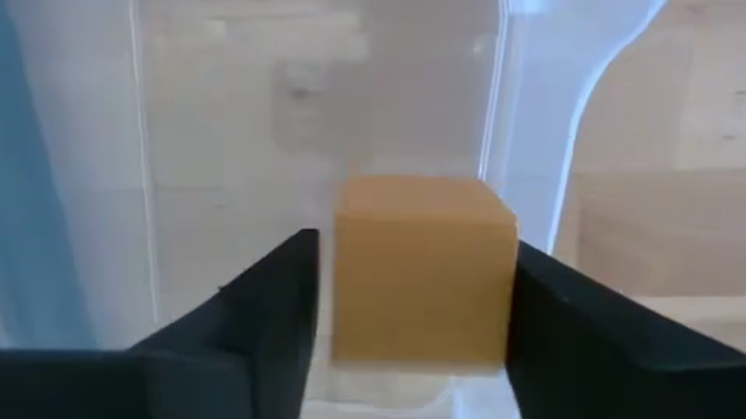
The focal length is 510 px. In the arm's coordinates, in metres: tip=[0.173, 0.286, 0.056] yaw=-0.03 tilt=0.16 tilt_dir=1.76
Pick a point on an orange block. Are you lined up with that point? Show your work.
Orange block: at (418, 270)
Going straight down, the gripper lands at: (400, 259)
Offset right in the picture ≈ 0.002 m
Offset up in the picture ≈ 0.006 m (measured in the arm's xy plane; from this camera angle, the point appears below the landing spot)
Picture right, in the arm's axes = (cos(yaw), sin(yaw)) = (cos(-0.03), sin(-0.03)) = (1.000, -0.030)
Picture up, in the arm's axes = (-sin(yaw), cos(yaw)) = (0.030, 1.000)
Move = offset right × picture right + offset up × picture up = 0.002 × (1.000, -0.030) + 0.006 × (0.030, 1.000) = (0.002, 0.006) m
New position = tip + move = (0.173, 0.286) + (0.002, 0.006) = (0.175, 0.292) m
Distance to move = √(0.002² + 0.006²) = 0.006 m
Lined up (within 0.02 m)? 0.006 < 0.02, so yes
